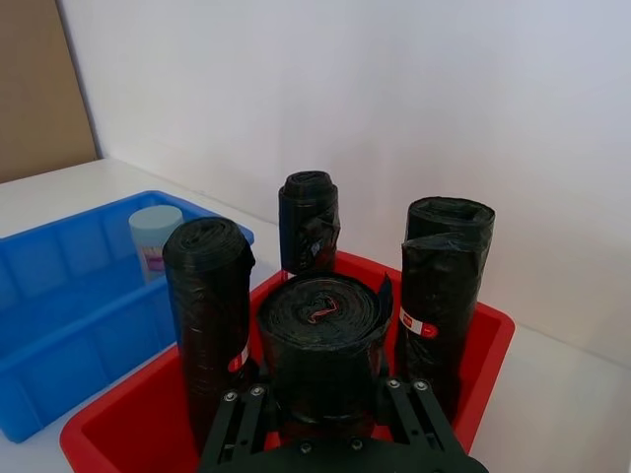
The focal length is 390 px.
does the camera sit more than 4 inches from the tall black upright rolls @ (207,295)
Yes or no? Yes
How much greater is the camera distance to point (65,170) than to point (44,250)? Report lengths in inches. 12 inches
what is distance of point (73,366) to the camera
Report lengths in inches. 11 inches
